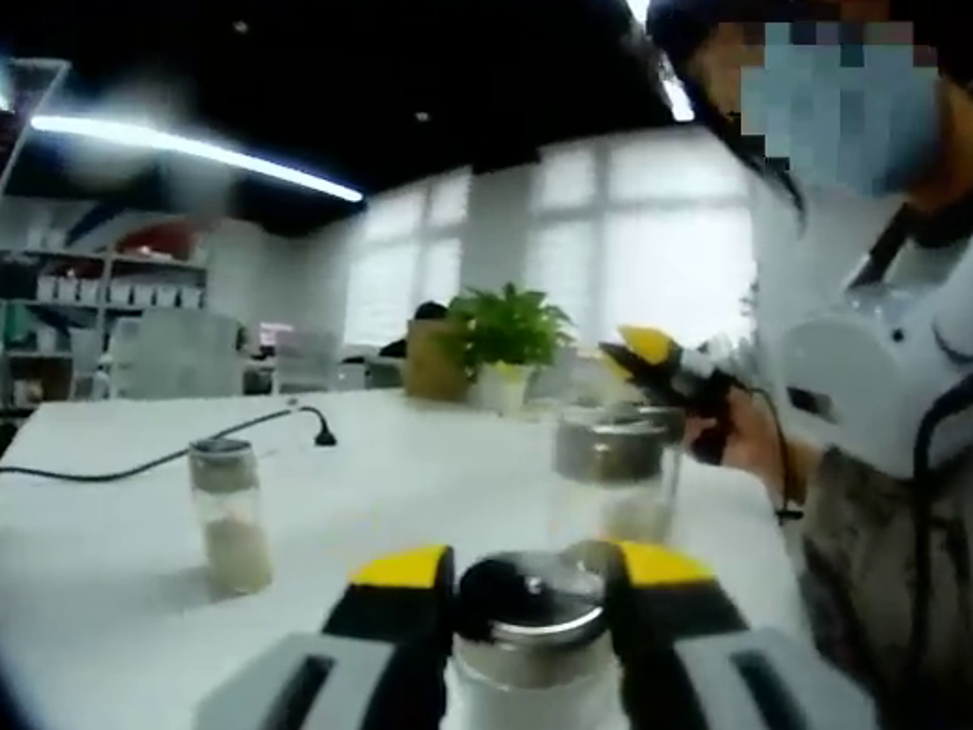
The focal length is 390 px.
If the arm is centered on the potted plant seen at x=513, y=332 and needs to be centered on the small jar seen at x=221, y=463, does it move left or right in the camera view?
1) left 2) right
1
If this photo were flipped top-to-bottom, which side of the small jar seen at x=221, y=463 would the potted plant seen at x=513, y=332 be on: right or left?
1) left 2) right
2
Moving at the same steady speed straight from the camera, which could the gripper reach first, the small jar seen at x=221, y=463 or the potted plant seen at x=513, y=332?
1) the potted plant 2) the small jar
2
